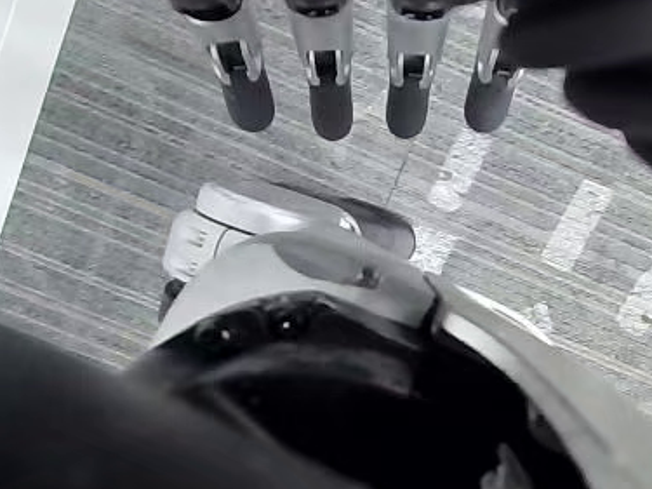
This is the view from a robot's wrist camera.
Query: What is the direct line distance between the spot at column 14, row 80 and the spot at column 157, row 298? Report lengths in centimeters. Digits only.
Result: 30.2
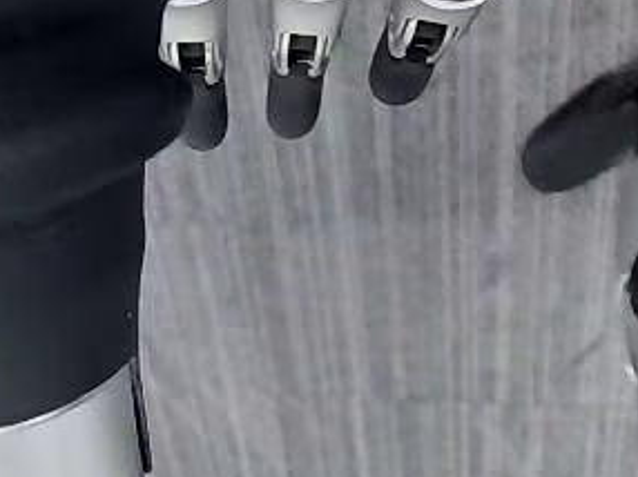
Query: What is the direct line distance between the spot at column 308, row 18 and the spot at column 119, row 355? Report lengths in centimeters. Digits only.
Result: 11.2
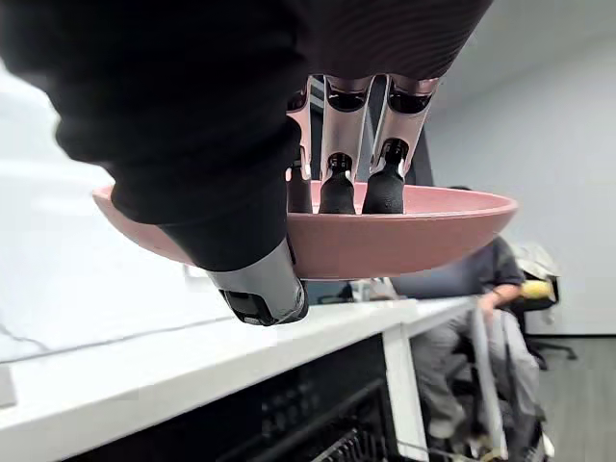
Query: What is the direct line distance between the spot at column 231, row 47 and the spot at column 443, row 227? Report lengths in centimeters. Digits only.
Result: 9.3
